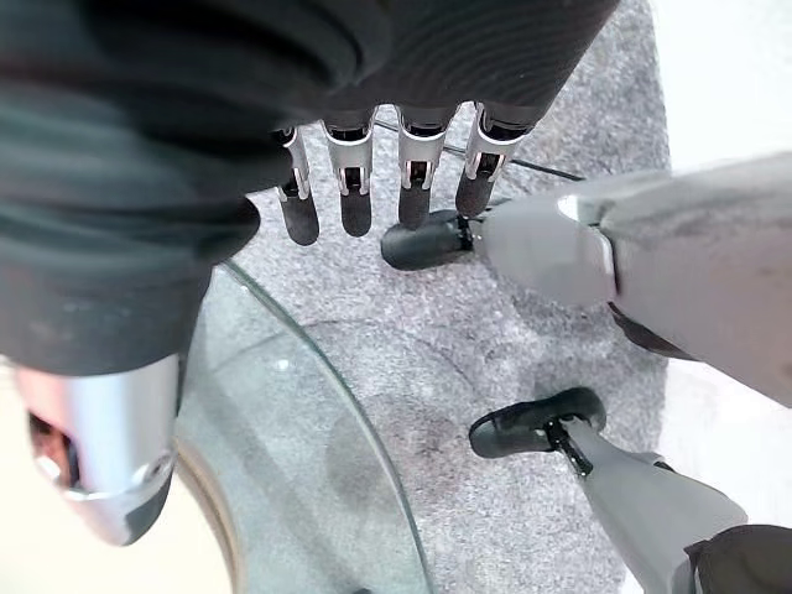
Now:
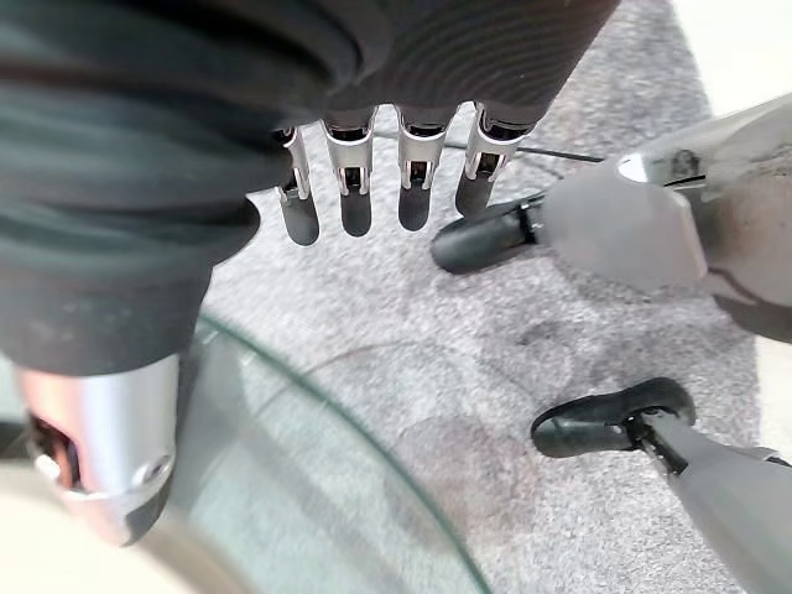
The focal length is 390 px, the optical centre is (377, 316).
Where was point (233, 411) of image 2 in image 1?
[189, 364]
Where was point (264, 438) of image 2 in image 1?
[217, 394]
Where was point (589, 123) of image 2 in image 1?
[565, 151]
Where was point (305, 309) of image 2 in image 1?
[278, 277]
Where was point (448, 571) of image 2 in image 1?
[372, 536]
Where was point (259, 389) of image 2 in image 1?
[220, 347]
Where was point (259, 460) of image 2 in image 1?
[208, 415]
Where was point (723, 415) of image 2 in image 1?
[630, 424]
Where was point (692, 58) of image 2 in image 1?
[659, 110]
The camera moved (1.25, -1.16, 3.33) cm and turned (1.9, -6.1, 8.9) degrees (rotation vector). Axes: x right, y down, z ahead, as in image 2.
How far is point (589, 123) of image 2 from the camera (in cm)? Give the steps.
In image 1: (565, 151)
Lens distortion: small
Without the rotation = (565, 151) rotated by (-1.9, 6.1, -8.9) degrees = (587, 126)
Disparity in y = 126 - 123 = 3 px, too small to triangulate
Depth by eye ~ 48.3 cm
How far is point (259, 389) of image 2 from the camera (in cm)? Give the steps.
In image 1: (220, 347)
Lens distortion: small
Without the rotation = (220, 347) rotated by (-1.9, 6.1, -8.9) degrees = (273, 379)
Disparity in x = 273 - 259 = 14 px
Pixels from centre = 273 - 377 = -104 px
Depth = (focal length * move right - pixels from centre * move ahead) / disparity = (390 * 1.25 - (-104) * 3.33) / 14 = (487.5 - (-346.32)) / 14 = 833.82 / 14 = 59.6 cm
